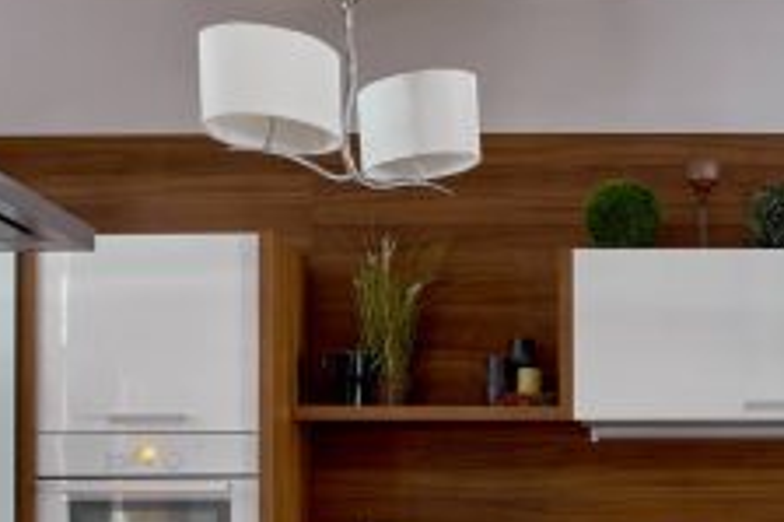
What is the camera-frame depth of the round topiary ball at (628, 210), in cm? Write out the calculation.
Opposite edges: (584, 214), (662, 214)
Real span across the view: about 21.4 cm
Span in the image = 662 - 584 = 78 px
Focal length: about 1920 px
Distance from the camera = focal length * real span / span in the image = 1920 * 21.4 / 78 = 526.8 cm
